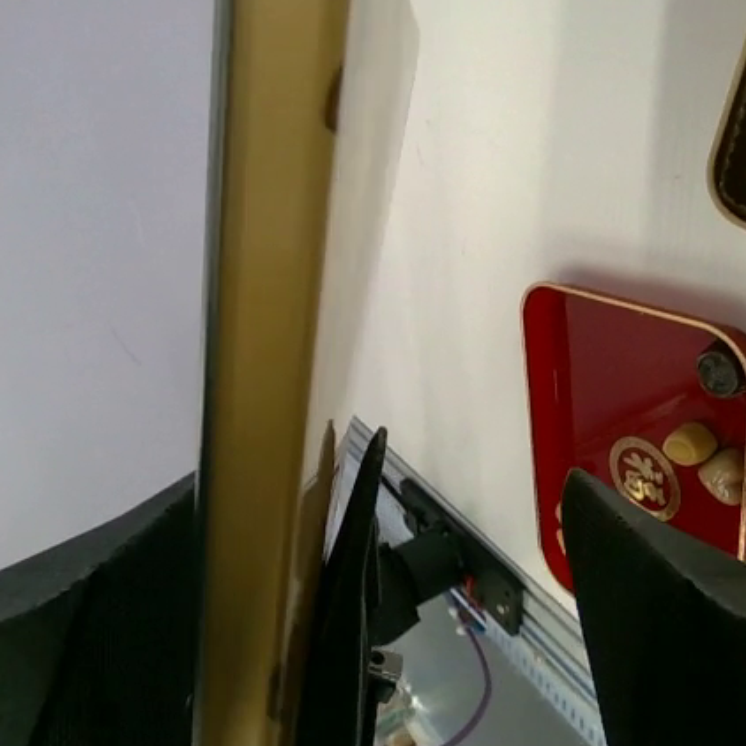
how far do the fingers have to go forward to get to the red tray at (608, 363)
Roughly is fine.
The red tray at (608, 363) is 8 in ahead.
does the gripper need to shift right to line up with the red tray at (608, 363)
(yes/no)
Yes
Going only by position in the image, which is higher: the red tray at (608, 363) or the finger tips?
In the image, the red tray at (608, 363) appears higher than the finger tips.
